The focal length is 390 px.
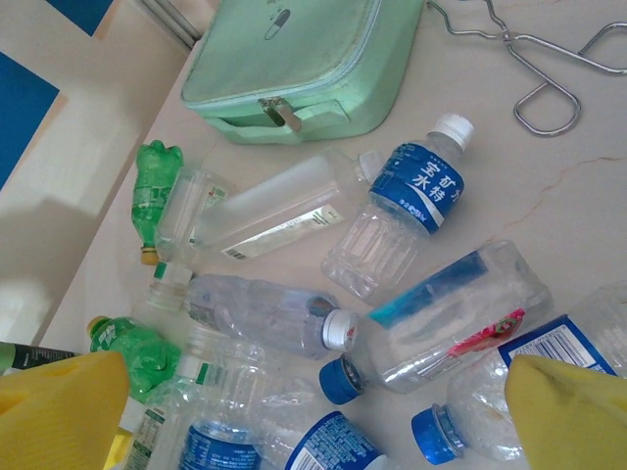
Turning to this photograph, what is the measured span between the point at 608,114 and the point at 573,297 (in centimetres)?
14.2

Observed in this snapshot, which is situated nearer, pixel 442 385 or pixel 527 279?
pixel 527 279

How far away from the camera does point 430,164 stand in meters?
0.277

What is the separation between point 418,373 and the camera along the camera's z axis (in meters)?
0.243

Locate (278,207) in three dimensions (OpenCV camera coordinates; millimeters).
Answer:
(-31, -26, 359)

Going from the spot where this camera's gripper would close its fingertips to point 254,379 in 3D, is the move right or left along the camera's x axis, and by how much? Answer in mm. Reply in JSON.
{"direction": "left", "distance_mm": 48}

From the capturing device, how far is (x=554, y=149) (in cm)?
29.3

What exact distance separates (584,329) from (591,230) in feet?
0.313

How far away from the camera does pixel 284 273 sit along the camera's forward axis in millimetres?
385

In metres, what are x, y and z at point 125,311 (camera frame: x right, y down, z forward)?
(-0.244, 0.101, 0.504)

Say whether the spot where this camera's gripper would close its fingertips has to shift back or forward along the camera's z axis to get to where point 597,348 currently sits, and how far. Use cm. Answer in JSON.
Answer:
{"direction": "forward", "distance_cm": 9.4}

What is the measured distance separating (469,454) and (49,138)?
70.5 cm

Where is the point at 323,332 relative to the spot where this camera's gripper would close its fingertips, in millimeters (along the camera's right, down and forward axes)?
(8, 40, 197)

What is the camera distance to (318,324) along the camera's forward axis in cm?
29.3

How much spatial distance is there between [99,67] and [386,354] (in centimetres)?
68.4

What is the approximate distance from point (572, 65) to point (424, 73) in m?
0.128

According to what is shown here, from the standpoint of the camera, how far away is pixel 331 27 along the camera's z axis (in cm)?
35.5

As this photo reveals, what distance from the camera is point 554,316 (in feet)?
0.821

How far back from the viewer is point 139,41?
700mm

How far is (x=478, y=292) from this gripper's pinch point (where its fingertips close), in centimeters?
17.2

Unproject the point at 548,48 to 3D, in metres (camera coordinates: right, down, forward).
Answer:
(0.203, -0.160, 0.327)

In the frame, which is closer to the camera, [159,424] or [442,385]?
[442,385]

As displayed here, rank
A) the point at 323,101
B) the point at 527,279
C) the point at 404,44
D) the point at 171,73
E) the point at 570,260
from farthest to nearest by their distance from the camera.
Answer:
the point at 171,73 → the point at 404,44 → the point at 323,101 → the point at 570,260 → the point at 527,279

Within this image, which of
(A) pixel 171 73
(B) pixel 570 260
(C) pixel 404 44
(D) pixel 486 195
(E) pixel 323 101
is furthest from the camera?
(A) pixel 171 73

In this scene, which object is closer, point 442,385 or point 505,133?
point 442,385

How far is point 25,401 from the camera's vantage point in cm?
6.8
